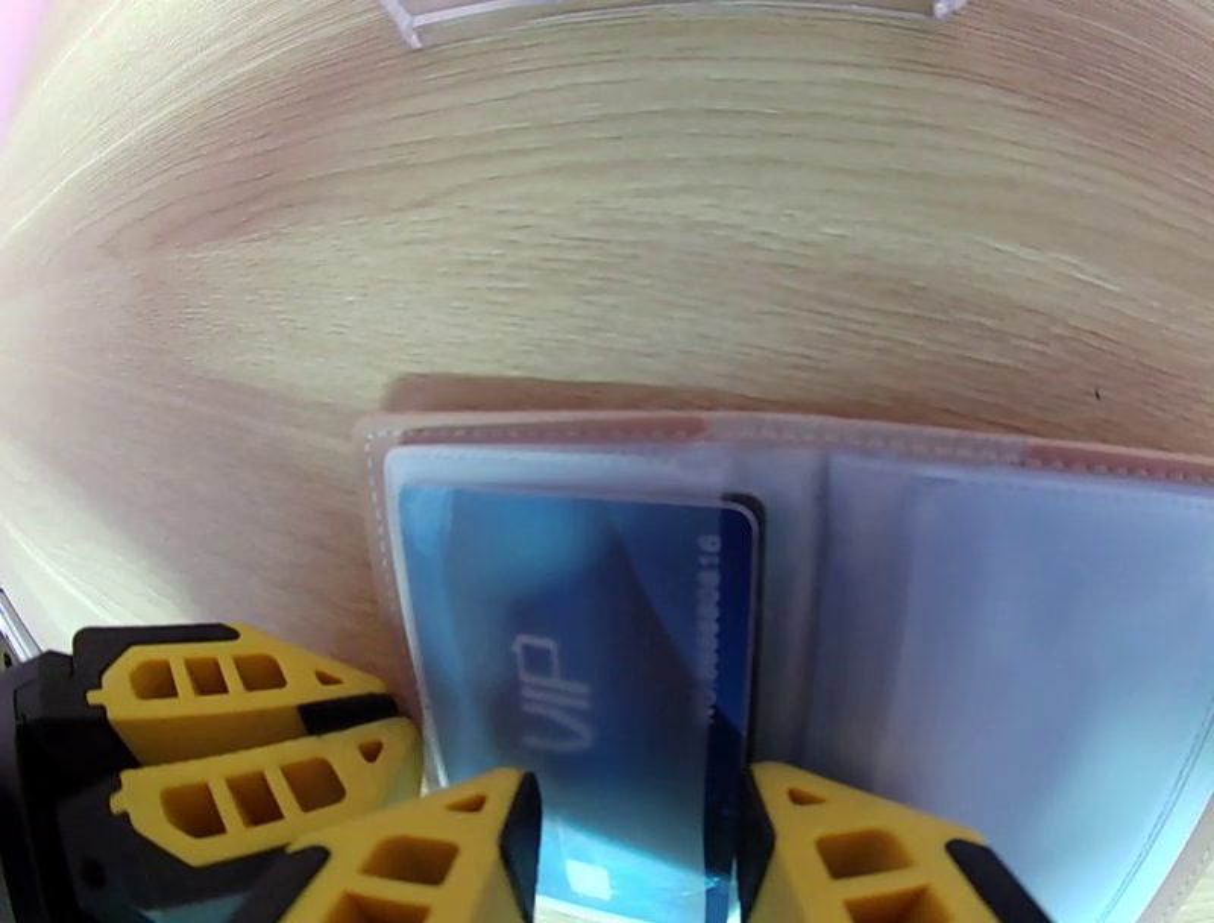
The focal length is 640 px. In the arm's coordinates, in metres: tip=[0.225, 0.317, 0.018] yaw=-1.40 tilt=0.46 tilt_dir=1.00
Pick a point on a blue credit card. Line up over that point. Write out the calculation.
Blue credit card: pixel (638, 653)
Going straight down, the gripper lands at: (647, 787)
Offset right in the image ≈ -0.002 m
Offset up in the image ≈ 0.024 m
Image right, in the arm's axes = (cos(yaw), sin(yaw)) = (cos(-1.40), sin(-1.40)) = (0.170, -0.985)
Image up, in the arm's axes = (-sin(yaw), cos(yaw)) = (0.985, 0.170)
Move = offset right · image right + offset up · image up = -0.002 · (0.170, -0.985) + 0.024 · (0.985, 0.170) = (0.023, 0.006) m
Target = tip + move = (0.225, 0.317) + (0.023, 0.006) = (0.248, 0.323) m
Length of the move = √(0.023² + 0.006²) = 0.024 m
Lined up before the move (within 0.02 m)? 0.024 ≥ 0.02, so no
